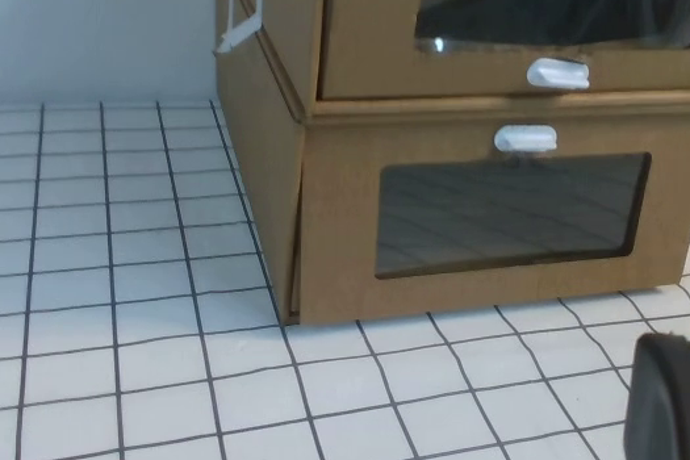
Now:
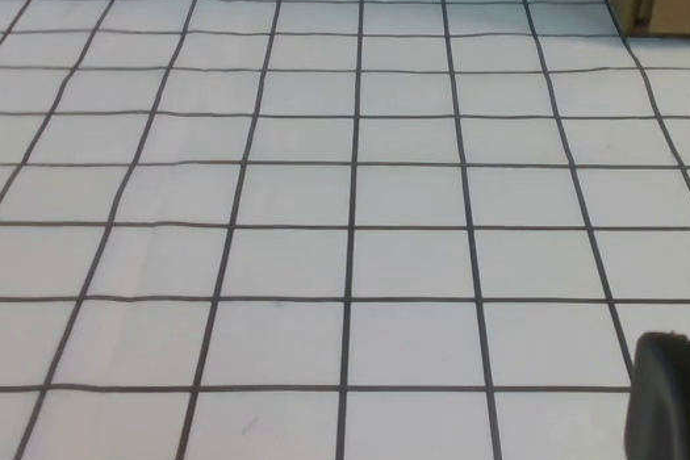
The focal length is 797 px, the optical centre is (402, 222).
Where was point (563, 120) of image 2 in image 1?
[224, 436]
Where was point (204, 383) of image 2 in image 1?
out of view
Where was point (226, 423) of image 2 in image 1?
out of view
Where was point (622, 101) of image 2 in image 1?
[278, 405]
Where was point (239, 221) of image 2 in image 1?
out of view
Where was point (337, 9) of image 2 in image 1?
[0, 325]
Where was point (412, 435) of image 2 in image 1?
out of view
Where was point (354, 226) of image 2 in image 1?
out of view
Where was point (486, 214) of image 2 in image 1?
out of view
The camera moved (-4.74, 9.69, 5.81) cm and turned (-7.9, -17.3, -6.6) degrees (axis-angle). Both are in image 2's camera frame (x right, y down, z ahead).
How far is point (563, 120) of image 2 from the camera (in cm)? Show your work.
Match in image 1: (224, 436)
Lens distortion: small
Corrected for the turn = (224, 436) rotated by (7.9, 17.3, 6.6) degrees = (453, 310)
Parallax in y = 310 − 120 = 190 px
Pixels from centre = 310 − 222 = 88 px
Depth = (focal length × move down − pixels from centre × move ahead) / parallax = (797 × 9.69 − 88 × 5.81) / 190 = (7722.93 − 511.28) / 190 = 7211.65 / 190 = 38.0 cm
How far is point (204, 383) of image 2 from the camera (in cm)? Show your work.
Match in image 1: out of view, so can't triangulate
Depth by eye ≈ 26.6 cm
